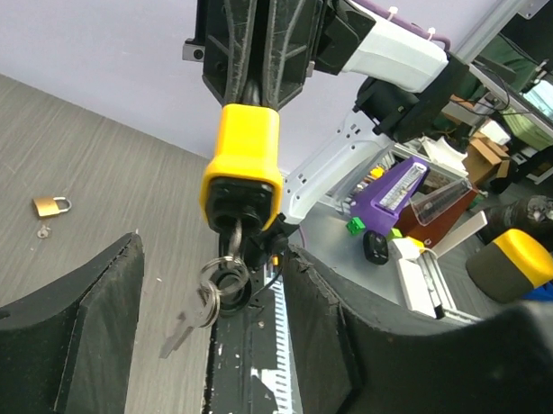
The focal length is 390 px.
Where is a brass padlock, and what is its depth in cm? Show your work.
Location: (46, 202)
Edges: (36, 208), (70, 201)
Size in pixels = √((70 - 36)² + (208 - 201)²) = 35 px
Real size ≈ 5.7 cm
Distance = focal length × real size / size in pixels = 390 × 5.7 / 35 = 63.5 cm
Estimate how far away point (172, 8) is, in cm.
73.1
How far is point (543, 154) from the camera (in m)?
3.699
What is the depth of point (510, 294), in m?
2.428
